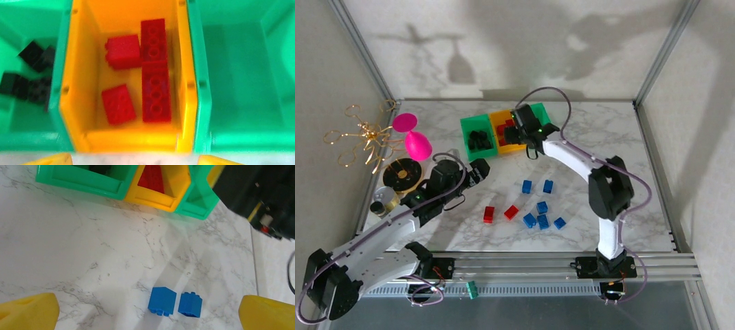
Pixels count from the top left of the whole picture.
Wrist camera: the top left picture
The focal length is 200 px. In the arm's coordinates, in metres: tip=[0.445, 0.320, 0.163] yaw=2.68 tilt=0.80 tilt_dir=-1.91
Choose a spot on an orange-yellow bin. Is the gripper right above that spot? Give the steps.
Orange-yellow bin: pixel (129, 139)
Where the gripper would land: (151, 163)
Error right in the picture ~ -0.018 m
Error up in the picture ~ 0.023 m
Picture right, in the arm's axes = (cos(yaw), sin(yaw)) = (cos(2.68), sin(2.68)) = (-0.895, 0.445)
Picture up, in the arm's axes = (-sin(yaw), cos(yaw)) = (-0.445, -0.895)
Move = error right * picture right + error up * picture up = -0.018 * (-0.895, 0.445) + 0.023 * (-0.445, -0.895) = (0.006, -0.029) m
New position = tip + move = (0.445, 0.320) + (0.006, -0.029) = (0.451, 0.291) m
Distance to move = sqrt(0.006**2 + (-0.029)**2) = 0.030 m
Lined up (within 0.02 m)? 0.030 >= 0.02, so no
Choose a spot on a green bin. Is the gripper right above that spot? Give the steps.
Green bin: pixel (239, 137)
Where the gripper would land: (151, 163)
Error right in the picture ~ 0.085 m
Error up in the picture ~ 0.024 m
Picture right, in the arm's axes = (cos(yaw), sin(yaw)) = (cos(2.68), sin(2.68)) = (-0.895, 0.445)
Picture up, in the arm's axes = (-sin(yaw), cos(yaw)) = (-0.445, -0.895)
Move = error right * picture right + error up * picture up = 0.085 * (-0.895, 0.445) + 0.024 * (-0.445, -0.895) = (-0.087, 0.016) m
New position = tip + move = (0.445, 0.320) + (-0.087, 0.016) = (0.358, 0.336) m
Distance to move = sqrt((-0.087)**2 + 0.016**2) = 0.088 m
Lined up (within 0.02 m)? 0.088 >= 0.02, so no
